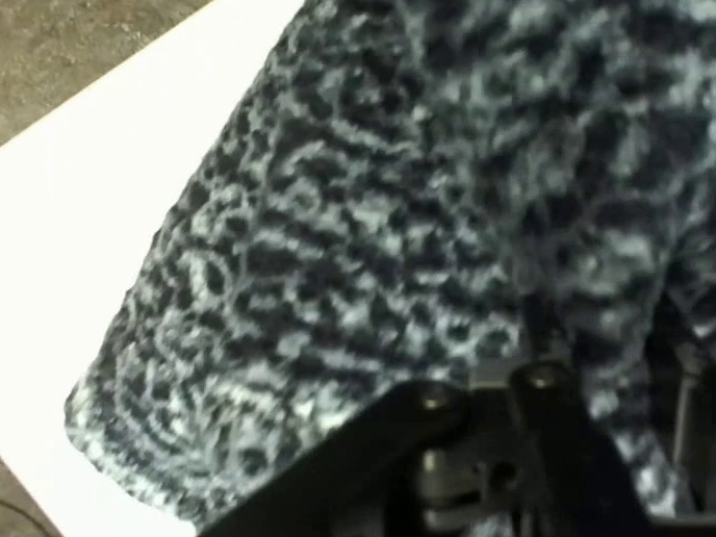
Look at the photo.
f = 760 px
Question: What's the 3D distance the spot at (312, 522) to the spot at (518, 436)? Use cm.
Answer: 3.1

Question: Depth ordering question: the spot at (474, 446) in front of the spot at (167, 374) relative to the camera?
Answer: yes

Question: the depth at the spot at (624, 173)? Use cm.
Answer: 13.8

Question: Would you say the spot at (312, 522) sits under 5 cm away from the camera?
Answer: no

Question: From this vantage point, how far off is the spot at (123, 173)? Use cm.
Answer: 35.4

Question: Estimate the distance that separates the spot at (474, 446) and the spot at (123, 173). Use cm.
Answer: 27.4

Question: Need depth of the spot at (518, 436) from the camera. Use cm.
Answer: 10.7

Question: Where along the depth axis is the spot at (481, 469), counting from the camera? Use cm.
Answer: 12.1

